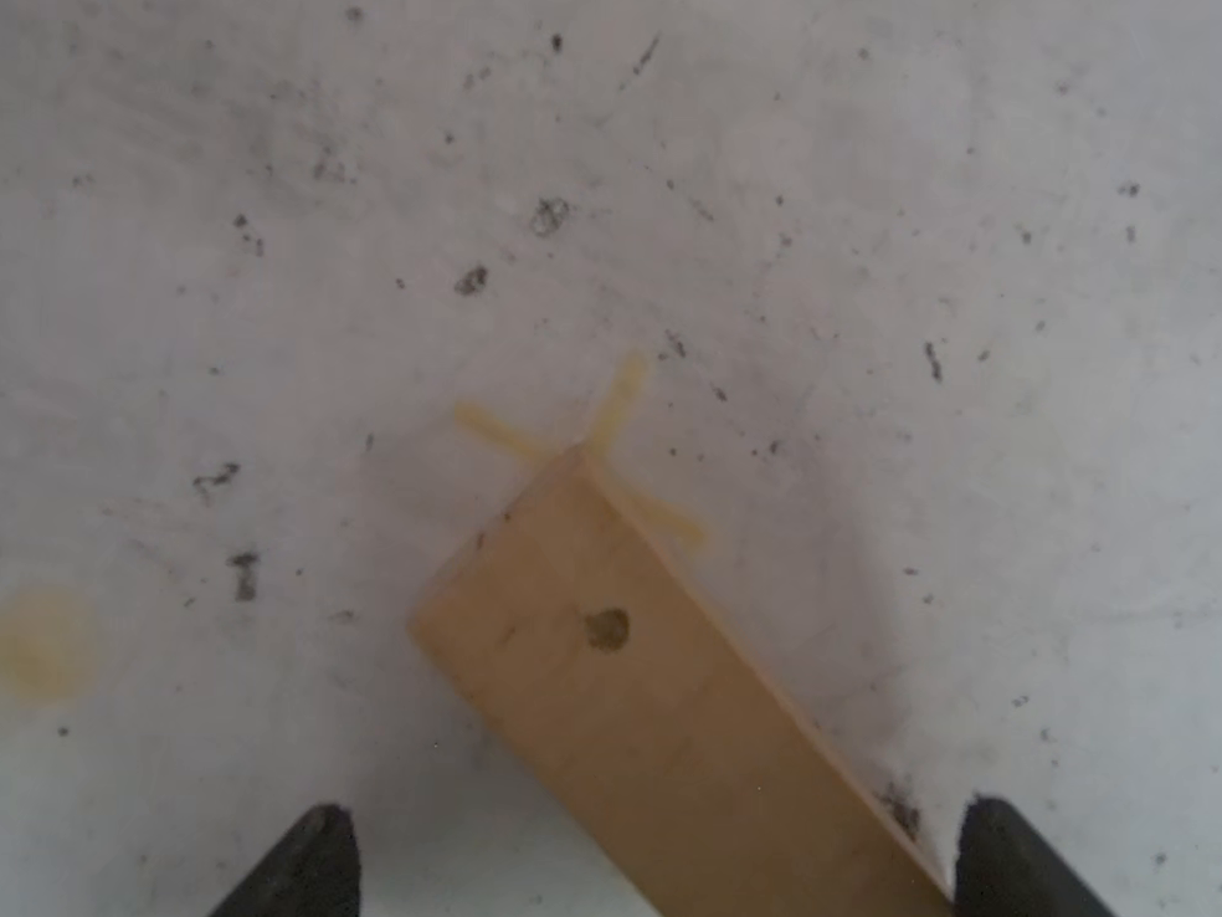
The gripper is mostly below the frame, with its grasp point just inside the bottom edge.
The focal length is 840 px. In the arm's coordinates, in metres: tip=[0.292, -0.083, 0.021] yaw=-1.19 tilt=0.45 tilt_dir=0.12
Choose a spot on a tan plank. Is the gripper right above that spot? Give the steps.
Tan plank: at (564, 628)
Spot straight below the gripper: (656, 865)
Gap right in the image ≈ -0.011 m
Gap up in the image ≈ 0.027 m
Image right, in the arm's axes = (cos(yaw), sin(yaw)) = (cos(-1.19), sin(-1.19)) = (0.372, -0.928)
Image up, in the arm's axes = (-sin(yaw), cos(yaw)) = (0.928, 0.372)
Move = gap right · image right + gap up · image up = -0.011 · (0.372, -0.928) + 0.027 · (0.928, 0.372) = (0.021, 0.020) m
New position = tip + move = (0.292, -0.083) + (0.021, 0.020) = (0.313, -0.063) m
Length of the move = √(0.021² + 0.020²) = 0.029 m
Lined up (within 0.02 m)? 0.029 ≥ 0.02, so no
